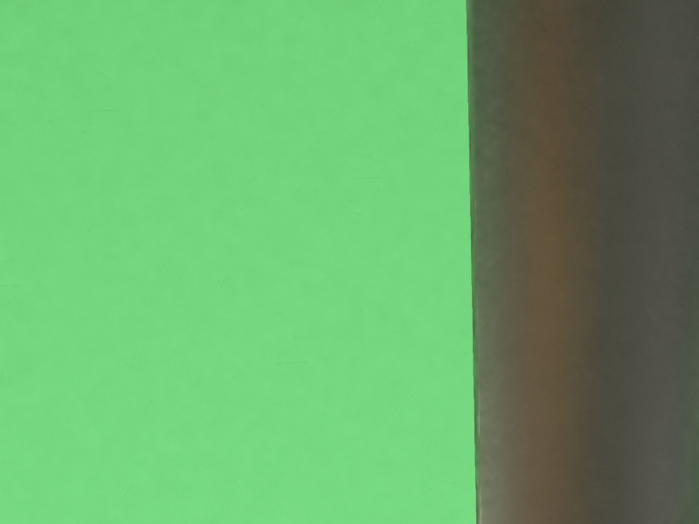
Report the point-to-point distance between point (x=123, y=113) and point (x=232, y=481). I need it in metres. Number only. 0.55
Report the point-to-point distance between point (x=481, y=106) and point (x=108, y=508). I need it in metres. Number only. 1.56
Report the point-to-point distance between point (x=400, y=268) and point (x=151, y=480). I need it in metres. Number only. 0.40
what depth is point (x=400, y=268) at
I need it in metres. Number only. 2.44
Please determine whether point (x=336, y=360) is closer to the camera than point (x=481, y=106). no
What distance is point (x=123, y=113) from the camera at? I need it in metres. Number only. 2.57
